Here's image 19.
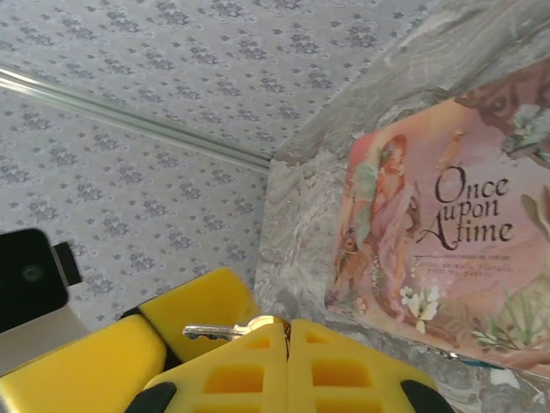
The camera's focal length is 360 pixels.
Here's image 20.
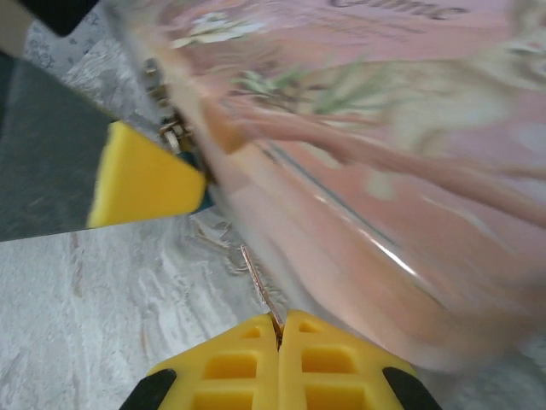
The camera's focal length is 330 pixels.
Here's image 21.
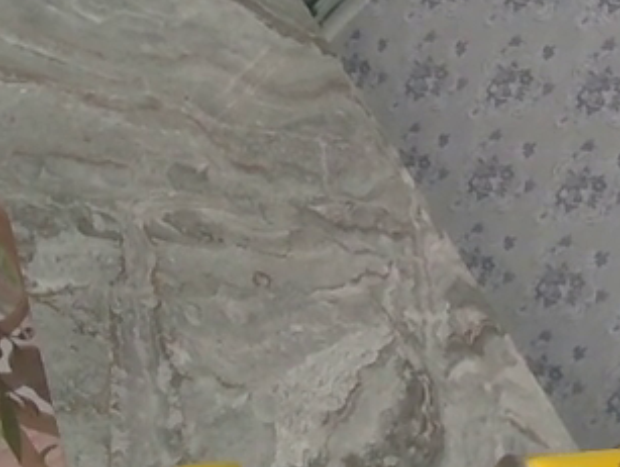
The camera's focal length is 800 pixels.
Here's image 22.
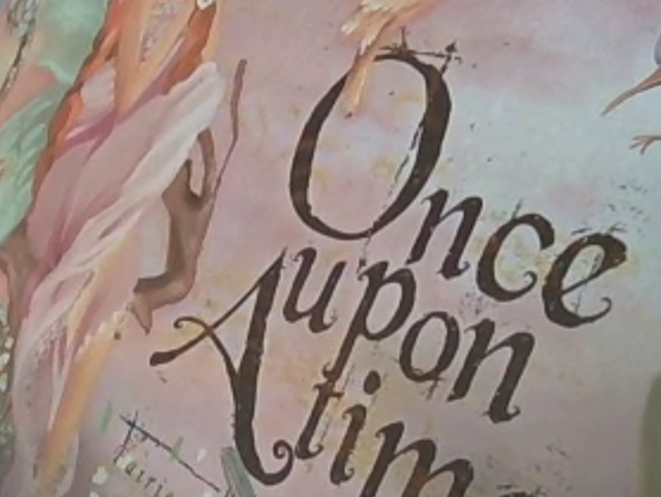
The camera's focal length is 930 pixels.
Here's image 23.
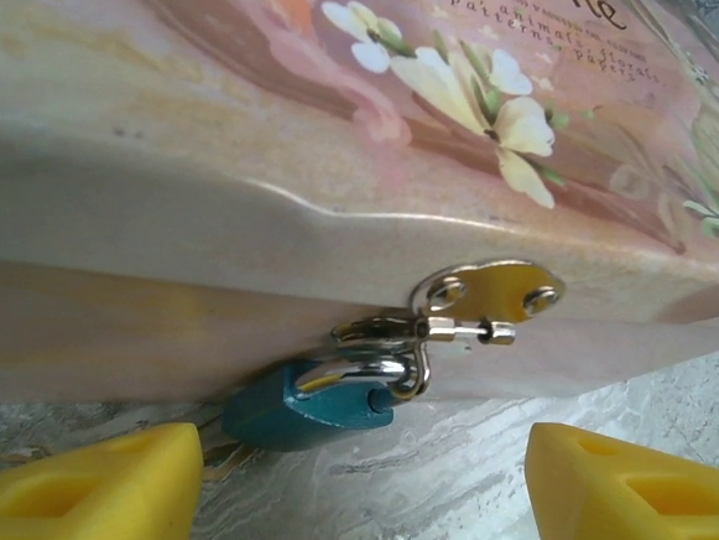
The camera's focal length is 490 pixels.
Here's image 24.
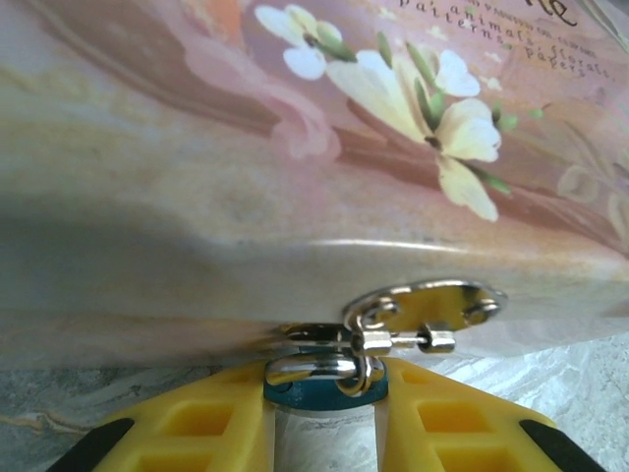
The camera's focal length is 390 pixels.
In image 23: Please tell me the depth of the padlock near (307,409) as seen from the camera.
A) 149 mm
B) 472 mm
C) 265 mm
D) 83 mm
D
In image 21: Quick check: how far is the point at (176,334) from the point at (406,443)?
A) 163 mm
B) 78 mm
A
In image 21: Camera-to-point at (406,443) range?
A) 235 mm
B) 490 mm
B
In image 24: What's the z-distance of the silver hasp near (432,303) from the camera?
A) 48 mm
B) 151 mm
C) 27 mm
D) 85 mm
A
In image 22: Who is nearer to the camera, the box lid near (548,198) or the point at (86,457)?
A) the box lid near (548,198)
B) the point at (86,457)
A
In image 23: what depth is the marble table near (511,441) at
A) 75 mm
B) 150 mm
B
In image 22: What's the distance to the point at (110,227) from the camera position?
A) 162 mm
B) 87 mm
A
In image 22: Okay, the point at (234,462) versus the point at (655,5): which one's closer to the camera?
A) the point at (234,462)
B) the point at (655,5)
B
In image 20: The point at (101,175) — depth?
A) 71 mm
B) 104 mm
B
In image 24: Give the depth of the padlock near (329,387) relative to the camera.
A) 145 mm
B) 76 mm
B
